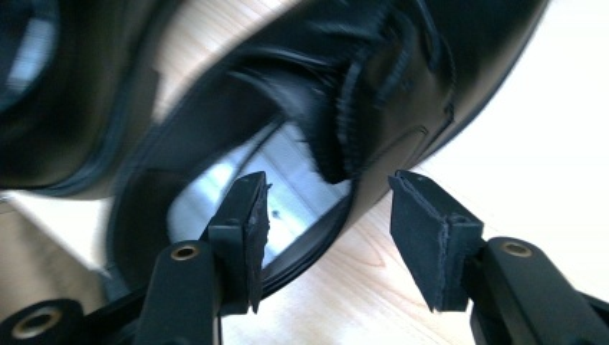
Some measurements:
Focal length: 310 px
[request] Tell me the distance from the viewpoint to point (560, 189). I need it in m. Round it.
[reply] About 0.19 m
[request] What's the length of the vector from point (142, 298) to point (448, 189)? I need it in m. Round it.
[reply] About 0.18 m
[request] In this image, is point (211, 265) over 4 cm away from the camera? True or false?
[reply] True
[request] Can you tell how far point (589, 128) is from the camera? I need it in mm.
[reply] About 186 mm
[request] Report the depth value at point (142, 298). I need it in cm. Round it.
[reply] About 7 cm
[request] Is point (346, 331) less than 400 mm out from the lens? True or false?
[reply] True
